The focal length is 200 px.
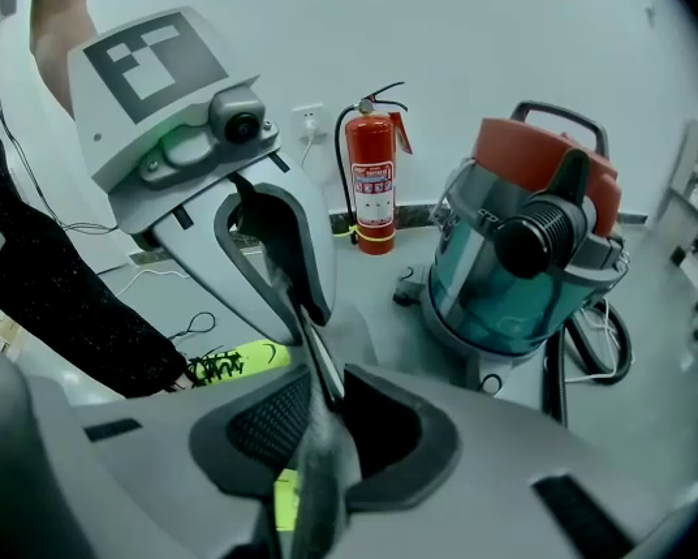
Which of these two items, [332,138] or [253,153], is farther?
[332,138]

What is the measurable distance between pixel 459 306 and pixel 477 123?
22.32 inches

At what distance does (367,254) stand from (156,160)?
61.5 centimetres

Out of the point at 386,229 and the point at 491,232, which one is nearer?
the point at 491,232

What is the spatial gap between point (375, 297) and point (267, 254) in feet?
1.412

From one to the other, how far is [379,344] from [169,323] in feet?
2.201

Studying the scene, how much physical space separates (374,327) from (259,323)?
405 mm

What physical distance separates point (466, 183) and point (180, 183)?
0.307m

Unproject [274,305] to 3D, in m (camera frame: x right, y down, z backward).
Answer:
(-0.045, 0.016, -0.114)

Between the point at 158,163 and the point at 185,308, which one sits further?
the point at 185,308

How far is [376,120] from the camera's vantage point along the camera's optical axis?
382 millimetres

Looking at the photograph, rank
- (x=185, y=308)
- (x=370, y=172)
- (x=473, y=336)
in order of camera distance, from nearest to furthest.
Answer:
(x=473, y=336)
(x=370, y=172)
(x=185, y=308)

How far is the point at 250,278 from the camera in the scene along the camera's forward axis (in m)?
0.107

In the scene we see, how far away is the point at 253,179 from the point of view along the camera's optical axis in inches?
4.16

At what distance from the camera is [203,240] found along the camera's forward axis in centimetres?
9.4

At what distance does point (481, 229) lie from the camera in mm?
212

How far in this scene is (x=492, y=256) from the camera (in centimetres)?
23.9

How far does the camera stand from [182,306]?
54.3cm

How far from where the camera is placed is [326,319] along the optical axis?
130 mm

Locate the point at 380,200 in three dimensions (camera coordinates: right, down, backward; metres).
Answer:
(0.091, -0.217, -0.515)

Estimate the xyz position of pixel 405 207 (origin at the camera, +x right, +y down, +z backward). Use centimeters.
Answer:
(20.6, -25.4, -67.2)

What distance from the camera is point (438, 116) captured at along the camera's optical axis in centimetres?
44.6

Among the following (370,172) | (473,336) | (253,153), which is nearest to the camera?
(253,153)
